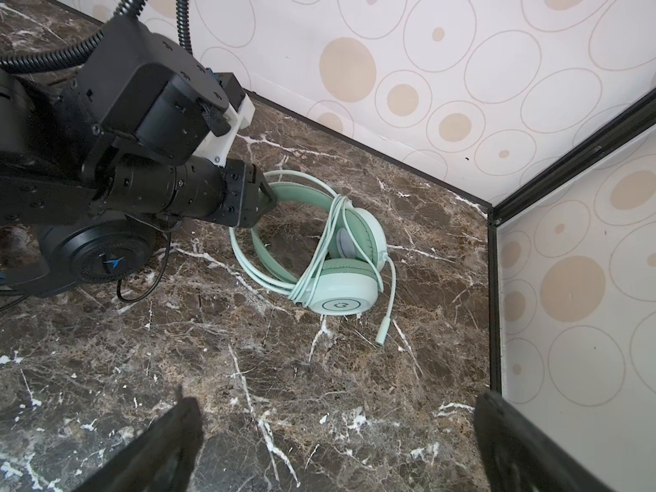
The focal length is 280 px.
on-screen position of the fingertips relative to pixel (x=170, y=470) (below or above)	above
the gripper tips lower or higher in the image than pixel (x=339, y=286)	lower
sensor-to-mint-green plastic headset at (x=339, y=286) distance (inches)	13.5
